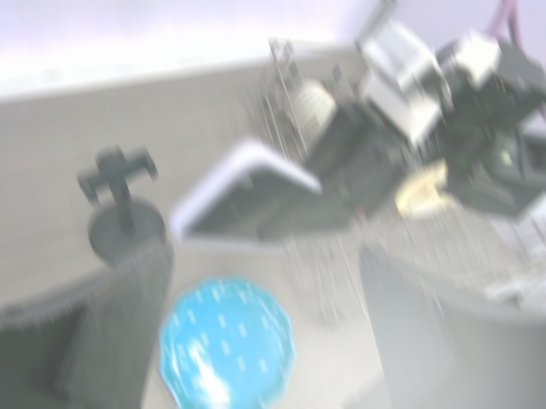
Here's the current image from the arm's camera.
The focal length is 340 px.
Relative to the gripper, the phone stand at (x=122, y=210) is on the left.
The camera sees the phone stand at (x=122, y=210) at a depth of 44.9 centimeters.
